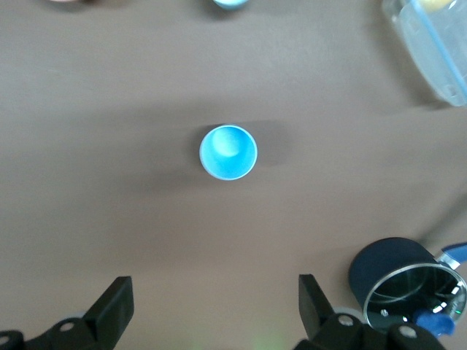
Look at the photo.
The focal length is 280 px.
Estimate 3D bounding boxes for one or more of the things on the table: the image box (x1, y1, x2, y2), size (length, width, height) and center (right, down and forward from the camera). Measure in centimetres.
1. blue cup: [199, 125, 258, 181]; [8.5, 7.6, 4.8]; [-0.7, -3.8, 44.3] cm

